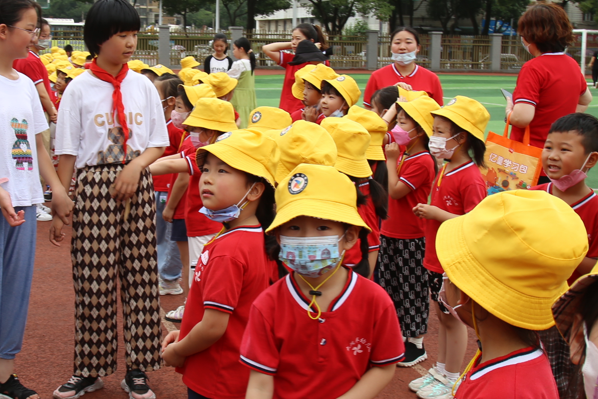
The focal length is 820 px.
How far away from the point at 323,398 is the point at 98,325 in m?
2.49

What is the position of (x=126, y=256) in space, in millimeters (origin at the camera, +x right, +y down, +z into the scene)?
(-1027, 340, 4798)

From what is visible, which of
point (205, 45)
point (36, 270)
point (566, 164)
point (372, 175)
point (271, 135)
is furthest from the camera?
point (205, 45)

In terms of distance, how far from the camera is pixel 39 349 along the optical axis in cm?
563

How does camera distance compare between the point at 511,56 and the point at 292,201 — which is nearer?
the point at 292,201

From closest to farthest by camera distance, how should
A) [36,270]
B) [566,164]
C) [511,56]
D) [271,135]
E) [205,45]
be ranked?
1. [271,135]
2. [566,164]
3. [36,270]
4. [205,45]
5. [511,56]

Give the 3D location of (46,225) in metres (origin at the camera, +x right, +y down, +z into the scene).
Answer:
(-2.95, 0.30, 9.35)

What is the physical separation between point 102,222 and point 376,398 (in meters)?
1.97

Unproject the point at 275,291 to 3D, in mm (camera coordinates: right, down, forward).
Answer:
(-79, 294, 2636)

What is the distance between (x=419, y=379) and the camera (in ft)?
17.4

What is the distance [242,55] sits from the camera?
1022 cm

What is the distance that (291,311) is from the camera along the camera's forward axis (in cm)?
259

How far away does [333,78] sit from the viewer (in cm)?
706

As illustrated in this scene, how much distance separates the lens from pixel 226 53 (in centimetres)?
1149

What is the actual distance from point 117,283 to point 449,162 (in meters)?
2.16

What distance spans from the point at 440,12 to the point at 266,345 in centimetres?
5892

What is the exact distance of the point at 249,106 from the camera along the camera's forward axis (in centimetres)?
1049

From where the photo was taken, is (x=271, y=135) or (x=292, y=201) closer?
(x=292, y=201)

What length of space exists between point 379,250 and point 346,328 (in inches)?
119

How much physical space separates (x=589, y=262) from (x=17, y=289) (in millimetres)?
2932

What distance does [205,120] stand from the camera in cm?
502

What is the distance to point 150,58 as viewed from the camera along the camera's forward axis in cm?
4083
